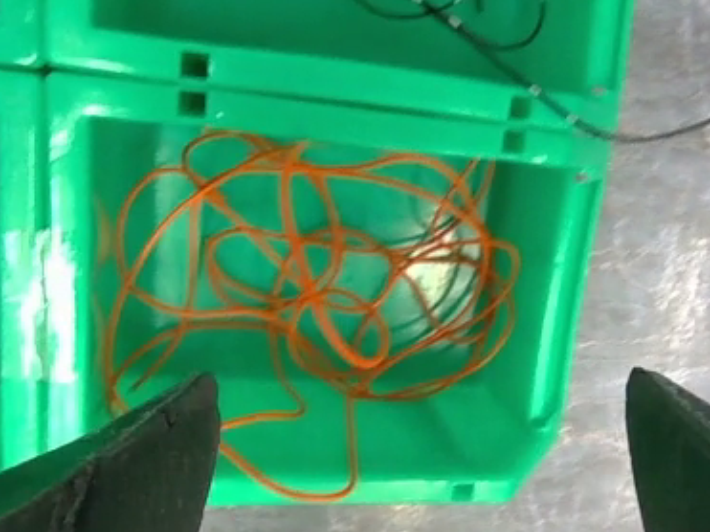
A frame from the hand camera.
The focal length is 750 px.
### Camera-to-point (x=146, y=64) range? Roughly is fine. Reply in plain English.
The camera sees point (x=146, y=64) at a depth of 8 in.

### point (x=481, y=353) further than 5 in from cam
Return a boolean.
True

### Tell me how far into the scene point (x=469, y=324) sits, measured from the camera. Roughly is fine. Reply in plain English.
The camera depth at point (x=469, y=324) is 12 in.

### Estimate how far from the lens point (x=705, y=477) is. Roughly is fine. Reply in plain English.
The camera is separated from point (x=705, y=477) by 4 in.

